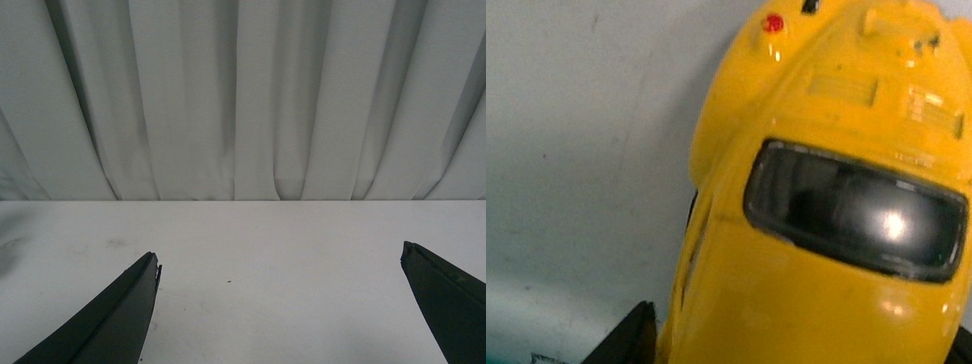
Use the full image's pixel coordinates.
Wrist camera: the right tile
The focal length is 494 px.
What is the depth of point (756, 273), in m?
0.067
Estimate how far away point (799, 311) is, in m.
0.067
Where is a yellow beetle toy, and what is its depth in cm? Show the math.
Location: (830, 269)
Edges: (694, 199), (970, 285)
Apparent size = sqrt((970 - 694)**2 + (285 - 199)**2) = 289 px
Actual size ~ 4.1 cm
Depth = focal length * actual size / apparent size = 494 * 4.1 / 289 = 7.0 cm
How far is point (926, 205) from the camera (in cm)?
6.5
